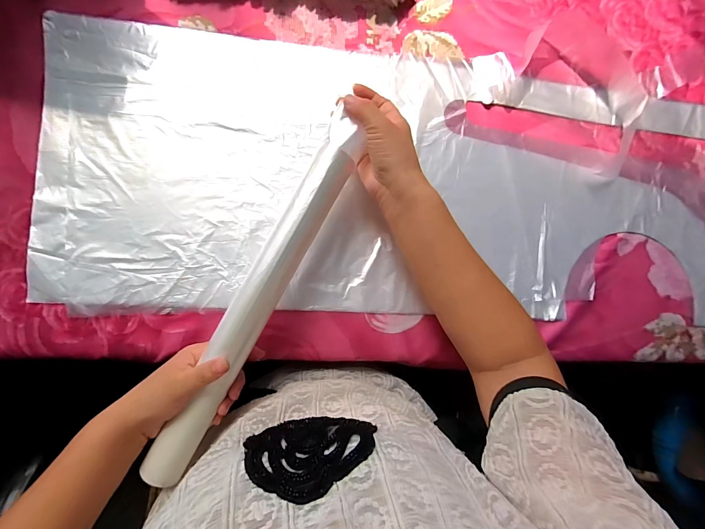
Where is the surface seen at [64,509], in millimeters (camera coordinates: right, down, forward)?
(-233, 198, 264)

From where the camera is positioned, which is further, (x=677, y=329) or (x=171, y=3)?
(x=677, y=329)

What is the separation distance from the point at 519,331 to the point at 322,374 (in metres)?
0.23

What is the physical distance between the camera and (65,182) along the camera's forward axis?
0.35m

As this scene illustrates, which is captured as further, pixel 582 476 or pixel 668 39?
pixel 668 39

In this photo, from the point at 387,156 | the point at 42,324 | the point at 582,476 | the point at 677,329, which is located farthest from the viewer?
the point at 677,329

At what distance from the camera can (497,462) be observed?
25.5 centimetres

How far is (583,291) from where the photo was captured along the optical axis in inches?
15.91

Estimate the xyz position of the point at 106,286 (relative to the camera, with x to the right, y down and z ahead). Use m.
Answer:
(-0.265, 0.024, 0.352)

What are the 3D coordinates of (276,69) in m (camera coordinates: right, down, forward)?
(-0.088, -0.229, 0.382)

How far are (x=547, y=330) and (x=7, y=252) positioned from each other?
1.999 feet

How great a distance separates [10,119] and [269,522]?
45.8 cm

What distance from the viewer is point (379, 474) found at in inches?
8.94

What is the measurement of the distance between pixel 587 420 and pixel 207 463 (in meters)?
0.29

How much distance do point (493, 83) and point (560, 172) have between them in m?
0.14

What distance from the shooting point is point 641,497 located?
0.667 feet

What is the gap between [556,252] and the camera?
411 millimetres

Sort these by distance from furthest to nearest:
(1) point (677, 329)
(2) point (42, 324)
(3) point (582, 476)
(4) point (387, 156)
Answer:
(1) point (677, 329) > (2) point (42, 324) > (4) point (387, 156) > (3) point (582, 476)

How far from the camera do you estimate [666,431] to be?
0.64 metres

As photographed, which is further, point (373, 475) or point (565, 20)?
point (565, 20)

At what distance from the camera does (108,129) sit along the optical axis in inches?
14.03

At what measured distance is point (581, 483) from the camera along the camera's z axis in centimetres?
21.1

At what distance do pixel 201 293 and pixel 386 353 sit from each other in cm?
22.2
